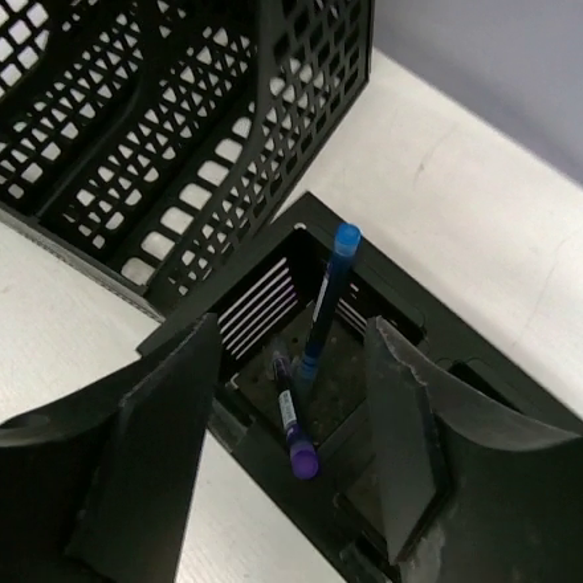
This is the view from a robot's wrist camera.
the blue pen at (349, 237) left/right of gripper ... Right.
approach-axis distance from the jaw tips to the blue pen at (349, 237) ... 6 centimetres.
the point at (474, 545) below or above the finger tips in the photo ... Below.
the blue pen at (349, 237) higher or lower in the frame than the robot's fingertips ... Higher.
